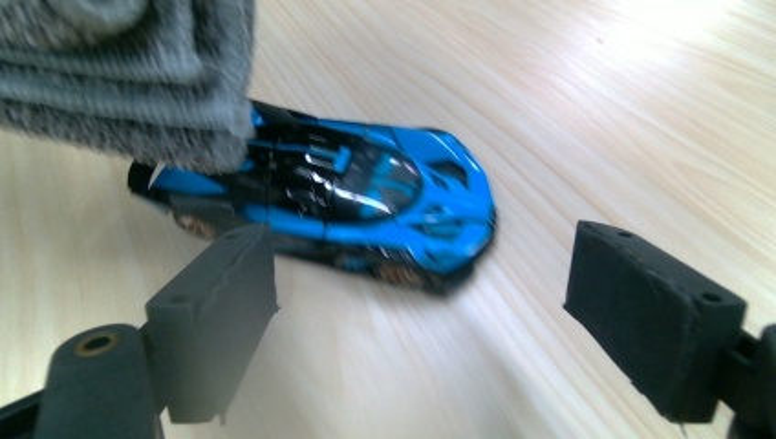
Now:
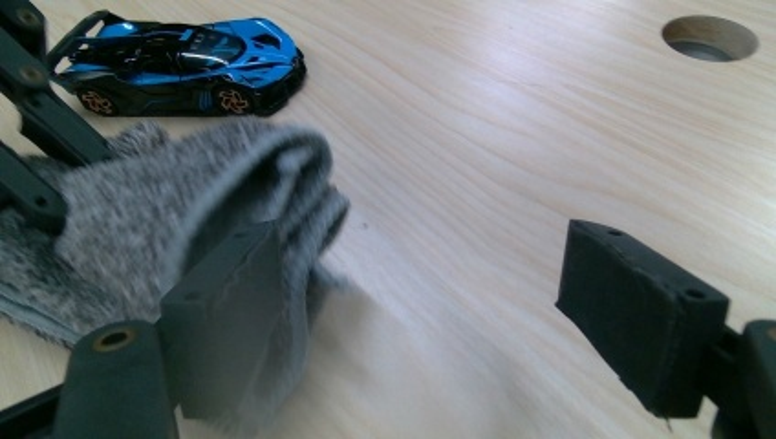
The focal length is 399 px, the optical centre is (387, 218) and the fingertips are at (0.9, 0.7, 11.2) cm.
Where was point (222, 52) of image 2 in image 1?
[387, 187]
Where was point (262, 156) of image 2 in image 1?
out of view
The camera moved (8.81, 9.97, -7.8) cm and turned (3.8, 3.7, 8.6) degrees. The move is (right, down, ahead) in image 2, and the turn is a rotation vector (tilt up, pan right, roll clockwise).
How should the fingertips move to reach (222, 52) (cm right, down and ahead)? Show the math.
Match in image 1: (387, 187)
Lens distortion: small
With the camera's turn undone = (387, 187) rotated by (-3.8, -3.7, -8.6) degrees = (359, 216)
Parallax in y = 216 − 52 = 164 px
Pixels from centre = 216 − 218 = -2 px
Depth = (focal length × move down − pixels from centre × move ahead) / parallax = (399 × 9.97 − (-2) × (-7.8)) / 164 = (3978.03 − 15.6) / 164 = 3962.43 / 164 = 24.2 cm
Right of the camera ≈ -10.0 cm
Down from the camera ≈ -10.2 cm
From the fingertips = (right, down, depth) − fingertips = (-10.0, -10.2, 24.2) − (0.9, 0.7, 11.2) = (-10.9, -10.9, 13.0) cm
Between the fingers? no
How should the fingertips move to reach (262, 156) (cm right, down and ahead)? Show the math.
Match in image 1: out of view, so can't triangulate
Estimated depth ≈ 12.4 cm
Right of the camera = (x − centre x) × depth / focal length = (262 − 387) × 12.4 / 399 = -3.9 cm
Down from the camera = (y − centre y) × depth / focal length = (156 − 218) × 12.4 / 399 = -1.9 cm
From the fingertips = (right, down, depth) − fingertips = (-3.9, -1.9, 12.4) − (0.9, 0.7, 11.2) = (-4.8, -2.6, 1.2) cm
Between the fingers? no
